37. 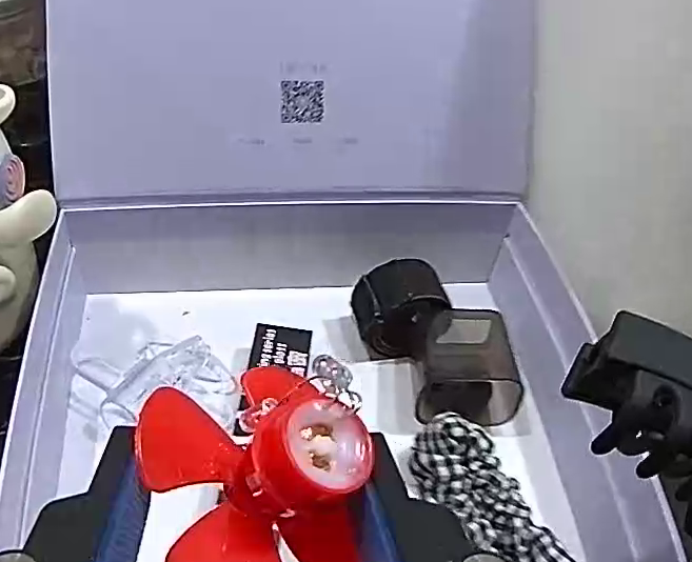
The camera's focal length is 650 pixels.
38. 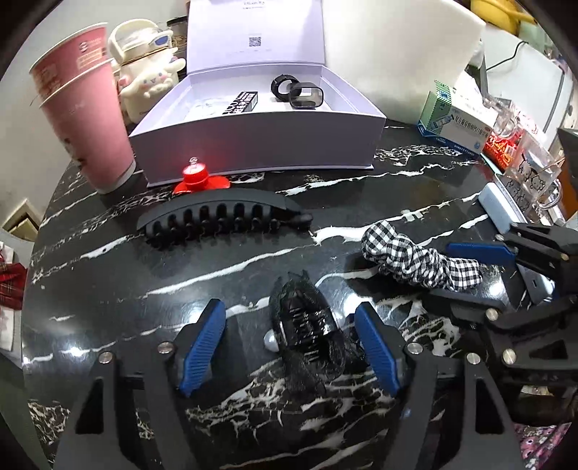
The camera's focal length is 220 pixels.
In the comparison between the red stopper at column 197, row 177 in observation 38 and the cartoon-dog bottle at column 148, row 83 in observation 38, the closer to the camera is the red stopper.
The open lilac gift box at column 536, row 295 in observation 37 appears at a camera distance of 29.8 cm.
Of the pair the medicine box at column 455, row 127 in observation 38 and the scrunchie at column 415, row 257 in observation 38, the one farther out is the medicine box.
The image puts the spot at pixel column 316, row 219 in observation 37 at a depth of 29.9 cm.
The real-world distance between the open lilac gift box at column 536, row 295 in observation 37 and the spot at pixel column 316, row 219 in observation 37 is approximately 11.0 cm.
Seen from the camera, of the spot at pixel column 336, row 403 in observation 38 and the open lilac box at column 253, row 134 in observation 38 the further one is the open lilac box at column 253, row 134 in observation 38.
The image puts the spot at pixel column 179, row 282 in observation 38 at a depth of 13.1 cm.
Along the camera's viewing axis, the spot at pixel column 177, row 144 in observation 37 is 27.2 cm out.
